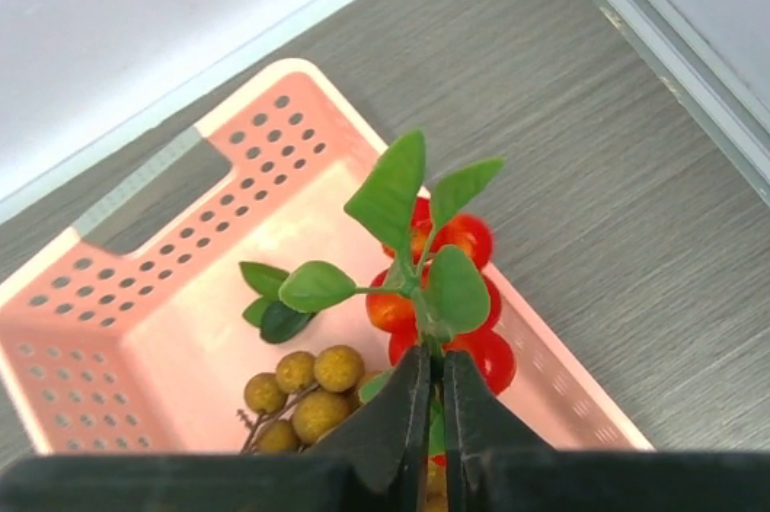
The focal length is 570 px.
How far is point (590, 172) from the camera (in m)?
0.333
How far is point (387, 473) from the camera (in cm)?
7.1
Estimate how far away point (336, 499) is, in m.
0.041
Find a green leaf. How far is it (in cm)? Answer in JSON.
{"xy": [318, 285], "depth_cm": 14.3}
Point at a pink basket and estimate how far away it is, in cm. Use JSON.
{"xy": [124, 352], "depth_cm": 34.7}
